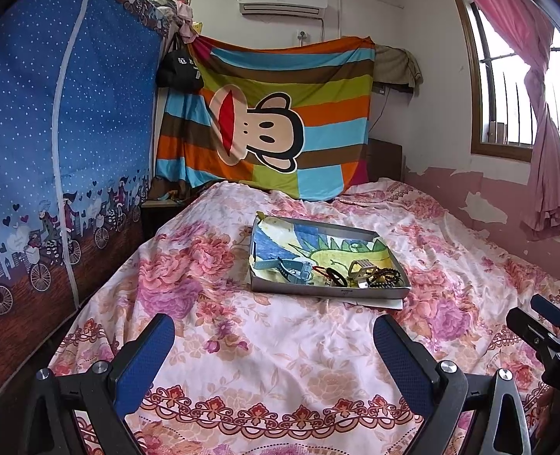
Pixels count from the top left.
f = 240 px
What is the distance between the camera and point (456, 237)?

around 921 millimeters

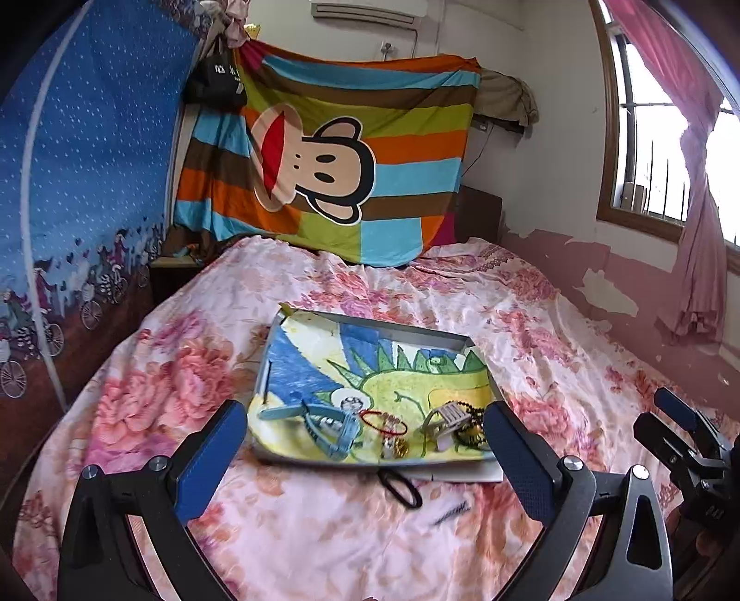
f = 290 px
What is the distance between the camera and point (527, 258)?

around 1543 millimeters

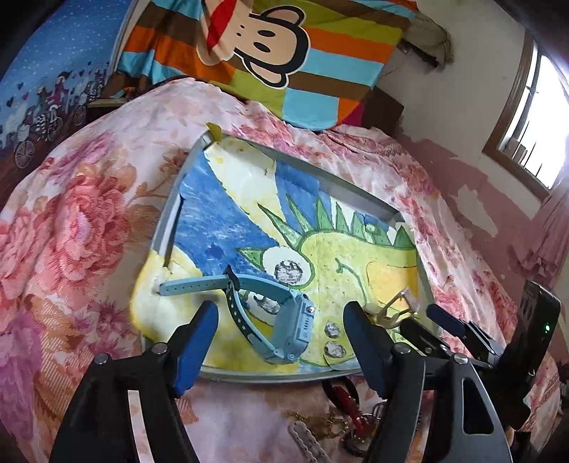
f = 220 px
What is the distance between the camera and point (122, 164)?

around 185 millimeters

